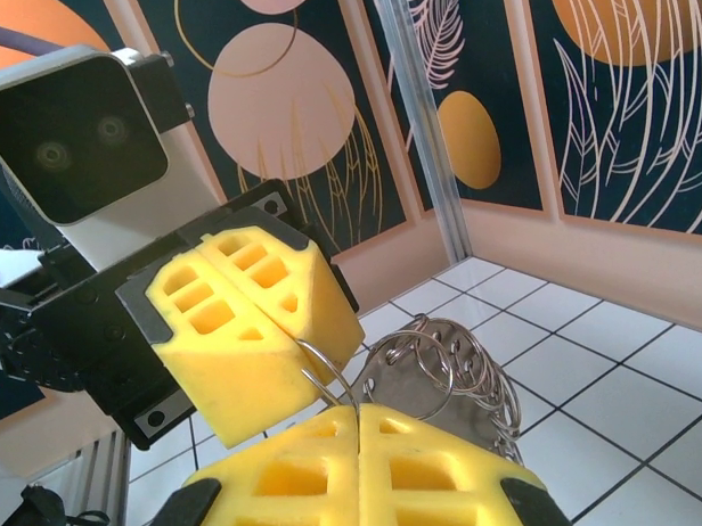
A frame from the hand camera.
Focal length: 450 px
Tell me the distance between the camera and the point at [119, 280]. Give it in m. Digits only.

0.15

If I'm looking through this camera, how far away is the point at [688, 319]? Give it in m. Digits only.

0.55

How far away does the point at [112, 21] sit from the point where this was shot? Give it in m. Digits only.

0.64

